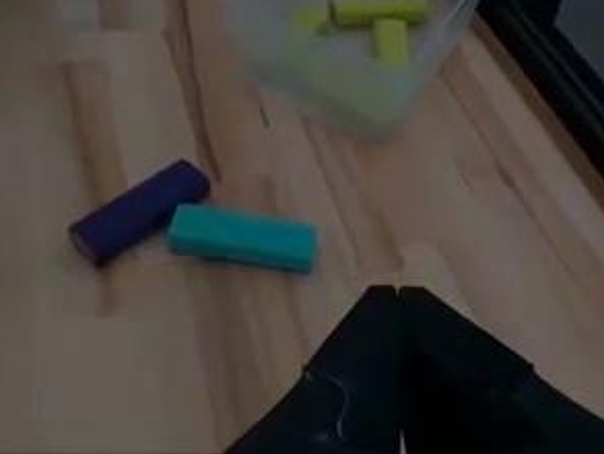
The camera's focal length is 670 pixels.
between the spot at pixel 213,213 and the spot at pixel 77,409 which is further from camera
the spot at pixel 213,213
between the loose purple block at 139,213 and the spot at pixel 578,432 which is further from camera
the loose purple block at 139,213
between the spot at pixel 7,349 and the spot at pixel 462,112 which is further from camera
the spot at pixel 462,112
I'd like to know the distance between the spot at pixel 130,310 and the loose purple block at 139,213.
around 0.052 meters
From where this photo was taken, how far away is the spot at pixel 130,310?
around 0.331 meters
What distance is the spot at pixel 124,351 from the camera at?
around 0.317 meters
